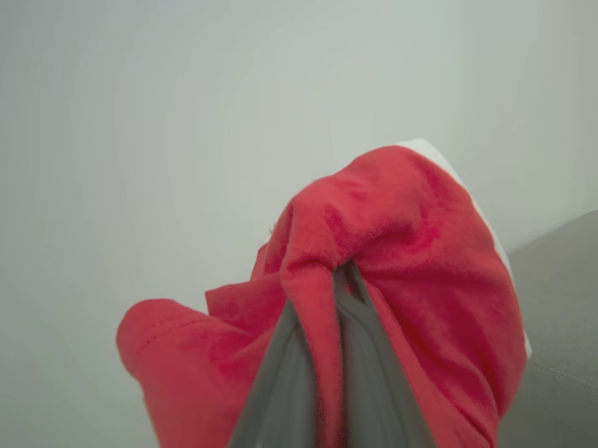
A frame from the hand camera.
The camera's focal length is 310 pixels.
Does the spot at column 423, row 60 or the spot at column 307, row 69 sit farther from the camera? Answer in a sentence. Of the spot at column 423, row 60 and the spot at column 307, row 69, the one farther from the camera is the spot at column 423, row 60.
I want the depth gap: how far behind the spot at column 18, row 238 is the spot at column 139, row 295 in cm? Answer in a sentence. The spot at column 139, row 295 sits deeper in the scene than the spot at column 18, row 238, by 6.3 centimetres.
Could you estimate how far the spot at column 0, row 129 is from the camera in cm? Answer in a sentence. The distance from the camera to the spot at column 0, row 129 is 33.8 centimetres.
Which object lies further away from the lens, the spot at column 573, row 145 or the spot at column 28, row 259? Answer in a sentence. Measured from the camera, the farther of the spot at column 573, row 145 and the spot at column 28, row 259 is the spot at column 573, row 145.
